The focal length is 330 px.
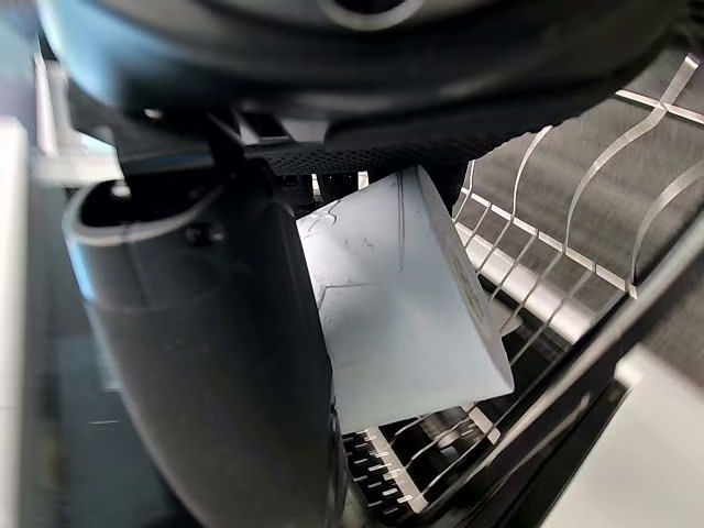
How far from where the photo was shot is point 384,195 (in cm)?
9.2

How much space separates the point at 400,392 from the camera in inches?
3.58

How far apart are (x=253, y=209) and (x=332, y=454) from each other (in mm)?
56

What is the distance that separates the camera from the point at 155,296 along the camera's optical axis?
0.154ft

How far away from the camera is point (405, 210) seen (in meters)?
0.09

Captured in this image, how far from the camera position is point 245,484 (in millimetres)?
61

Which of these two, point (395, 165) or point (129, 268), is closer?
point (129, 268)

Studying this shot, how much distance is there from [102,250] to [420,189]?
0.07 m

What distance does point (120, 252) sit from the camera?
0.04 meters

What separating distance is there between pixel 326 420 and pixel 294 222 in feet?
0.14

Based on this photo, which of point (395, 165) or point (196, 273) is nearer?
point (196, 273)

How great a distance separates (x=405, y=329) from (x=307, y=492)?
1.70 inches

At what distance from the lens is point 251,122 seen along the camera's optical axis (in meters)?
0.06

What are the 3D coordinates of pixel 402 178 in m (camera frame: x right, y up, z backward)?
(0.012, 0.025, -0.090)

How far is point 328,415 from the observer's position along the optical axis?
0.07m

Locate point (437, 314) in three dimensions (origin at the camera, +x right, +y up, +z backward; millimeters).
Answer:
(21, -12, -88)

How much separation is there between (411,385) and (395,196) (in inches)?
2.03

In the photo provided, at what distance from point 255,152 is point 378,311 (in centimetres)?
5.0

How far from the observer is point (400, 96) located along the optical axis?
0.165 feet

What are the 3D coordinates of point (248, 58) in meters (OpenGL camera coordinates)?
(-0.014, 0.027, -0.043)

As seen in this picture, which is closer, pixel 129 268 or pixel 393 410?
pixel 129 268
